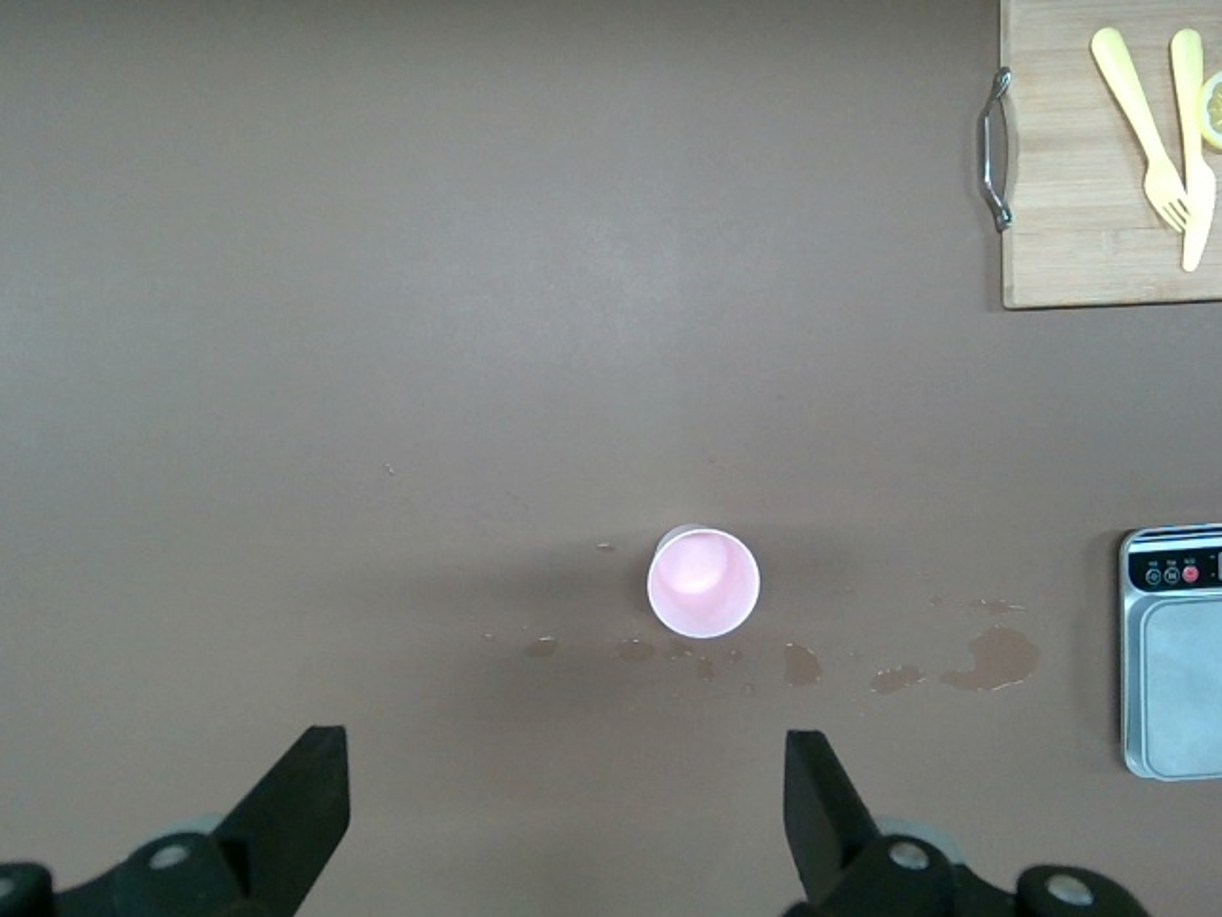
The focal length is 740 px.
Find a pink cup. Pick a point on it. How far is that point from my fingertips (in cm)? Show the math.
Where the fingertips would meet: pixel (570, 746), depth: about 16.4 cm
Pink cup: pixel (701, 581), depth: about 58.2 cm
Forward = object depth - fingertip depth = 58.2 - 16.4 = 41.8 cm
Right of the fingertips: about 7.7 cm
Down from the fingertips: about 2.8 cm
Distance = sqrt(forward^2 + right^2 + down^2) = sqrt(41.8^2 + 7.7^2 + 2.8^2) = 42.6 cm
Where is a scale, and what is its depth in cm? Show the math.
Location: (1169, 564)
Edges: (1170, 528), (1170, 780)
Size in the image = 780 - 528 = 252 px
Actual size: about 19.6 cm
Depth = focal length * actual size / size in the image = 740 * 19.6 / 252 = 57.6 cm
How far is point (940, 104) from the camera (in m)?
0.559
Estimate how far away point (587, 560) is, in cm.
58.6
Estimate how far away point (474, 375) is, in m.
0.571
